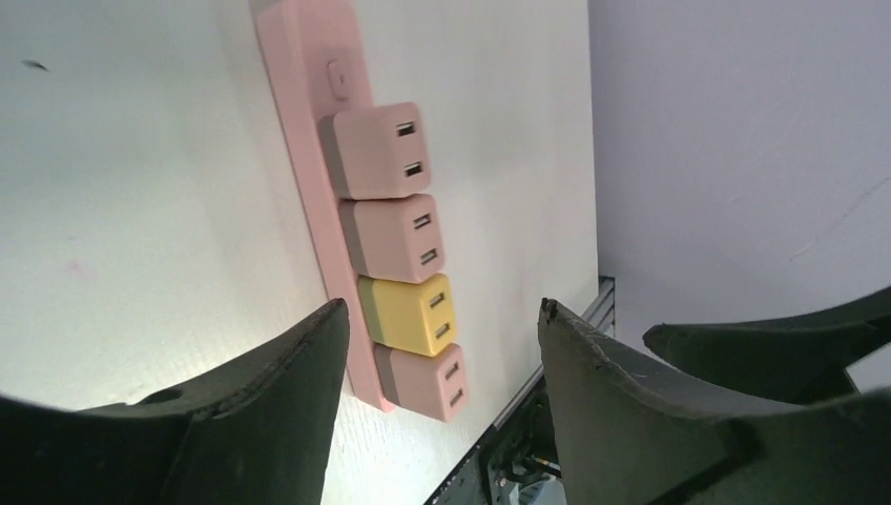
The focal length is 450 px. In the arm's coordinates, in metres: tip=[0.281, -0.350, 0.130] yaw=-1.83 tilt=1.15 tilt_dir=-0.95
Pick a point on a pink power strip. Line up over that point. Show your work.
Pink power strip: at (307, 28)
Spot straight below the gripper: (240, 277)
Gap right in the image ≈ 0.021 m
Gap up in the image ≈ 0.115 m
Image right, in the arm's axes = (cos(yaw), sin(yaw)) = (cos(-1.83), sin(-1.83)) = (-0.256, -0.967)
Image up, in the arm's axes = (-sin(yaw), cos(yaw)) = (0.967, -0.256)
Move = gap right × image right + gap up × image up = 0.021 × (-0.256, -0.967) + 0.115 × (0.967, -0.256) = (0.106, -0.050) m
Target = tip + move = (0.281, -0.350) + (0.106, -0.050) = (0.387, -0.400) m
Distance to move = √(0.106² + (-0.050)²) = 0.117 m
Lined up already (within 0.02 m)? 0.117 ≥ 0.02, so no
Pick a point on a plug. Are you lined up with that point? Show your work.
Plug: at (369, 137)
Spot straight below the gripper: (240, 277)
Gap right in the image ≈ 0.026 m
Gap up in the image ≈ 0.064 m
Image right, in the arm's axes = (cos(yaw), sin(yaw)) = (cos(-1.83), sin(-1.83)) = (-0.256, -0.967)
Image up, in the arm's axes = (-sin(yaw), cos(yaw)) = (0.967, -0.256)
Move = gap right × image right + gap up × image up = 0.026 × (-0.256, -0.967) + 0.064 × (0.967, -0.256) = (0.055, -0.042) m
Target = tip + move = (0.281, -0.350) + (0.055, -0.042) = (0.336, -0.392) m
Distance to move = √(0.055² + (-0.042)²) = 0.069 m
Lined up (within 0.02 m)? 0.069 ≥ 0.02, so no
